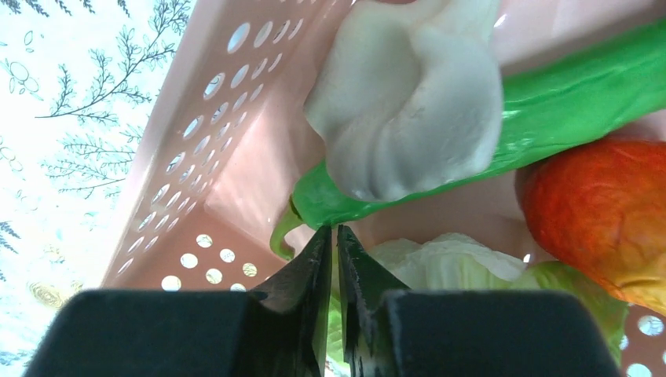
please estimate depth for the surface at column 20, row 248 Close to 25.2 centimeters.
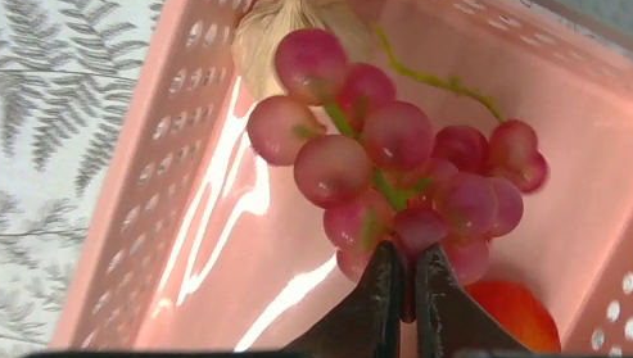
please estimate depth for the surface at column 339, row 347 Close to 7.8 centimeters.
